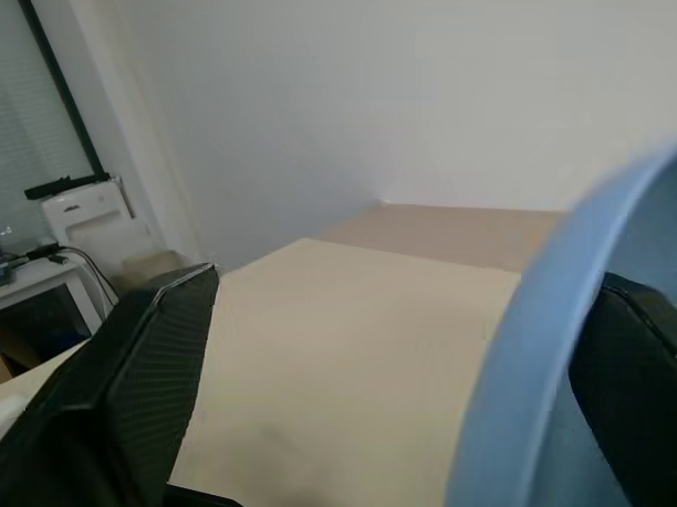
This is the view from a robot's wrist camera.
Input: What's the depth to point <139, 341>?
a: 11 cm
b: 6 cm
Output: b
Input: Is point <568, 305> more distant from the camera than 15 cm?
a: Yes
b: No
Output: b
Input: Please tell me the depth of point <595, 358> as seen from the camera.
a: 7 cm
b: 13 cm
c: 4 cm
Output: a
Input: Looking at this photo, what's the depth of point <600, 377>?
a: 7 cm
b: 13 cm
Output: a
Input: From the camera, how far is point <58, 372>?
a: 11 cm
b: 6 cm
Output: b
